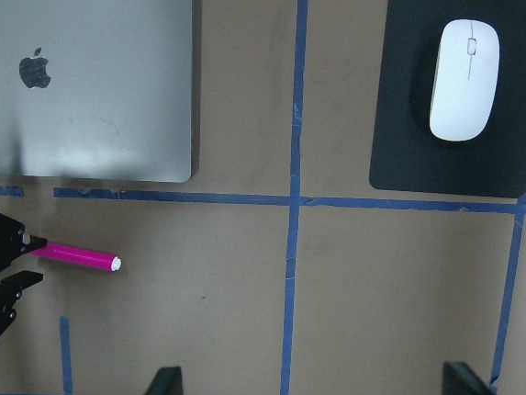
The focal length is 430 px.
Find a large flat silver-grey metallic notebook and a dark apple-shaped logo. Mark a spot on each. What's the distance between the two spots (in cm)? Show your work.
Large flat silver-grey metallic notebook: at (101, 102), depth ≈ 42.0 cm
Dark apple-shaped logo: at (36, 71), depth ≈ 41.3 cm
Difference across the image ≈ 6.8 cm
Depth difference = 42.0 - 41.3 = 0.7 cm
Straight-line distance = sqrt(difference across the image^2 + depth difference^2) = sqrt(6.8^2 + 0.7^2) = 6.8 cm
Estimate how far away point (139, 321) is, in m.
0.469
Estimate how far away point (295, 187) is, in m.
0.441
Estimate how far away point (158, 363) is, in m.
0.479
